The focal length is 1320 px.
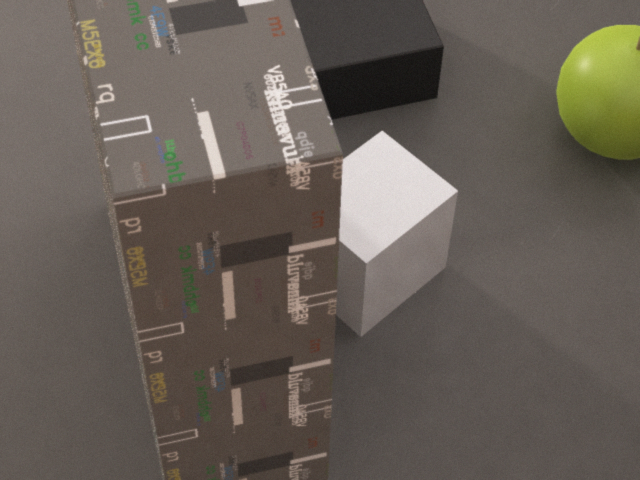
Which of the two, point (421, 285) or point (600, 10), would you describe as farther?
point (600, 10)

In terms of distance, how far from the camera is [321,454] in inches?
18.00

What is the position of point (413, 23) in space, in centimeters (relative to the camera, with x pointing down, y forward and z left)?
(-11.2, 68.3, -4.8)

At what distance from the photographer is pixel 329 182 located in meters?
0.332

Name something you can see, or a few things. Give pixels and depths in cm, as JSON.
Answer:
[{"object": "block", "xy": [389, 230], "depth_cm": 58.0}]

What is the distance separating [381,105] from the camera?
69.8 centimetres

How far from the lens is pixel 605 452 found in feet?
1.925

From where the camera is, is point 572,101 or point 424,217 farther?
point 572,101

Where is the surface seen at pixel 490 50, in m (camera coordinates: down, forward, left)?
(-0.105, 0.729, -0.094)

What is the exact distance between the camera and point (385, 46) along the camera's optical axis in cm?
67.3

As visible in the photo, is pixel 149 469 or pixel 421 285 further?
pixel 421 285

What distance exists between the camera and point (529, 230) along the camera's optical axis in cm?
65.7

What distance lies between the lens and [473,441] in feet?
1.932

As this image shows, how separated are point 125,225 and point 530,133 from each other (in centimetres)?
40.5

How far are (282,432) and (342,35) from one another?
0.968 ft

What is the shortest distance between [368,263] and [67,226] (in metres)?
0.169

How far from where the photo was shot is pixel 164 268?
1.129 feet

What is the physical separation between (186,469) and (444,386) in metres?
0.194
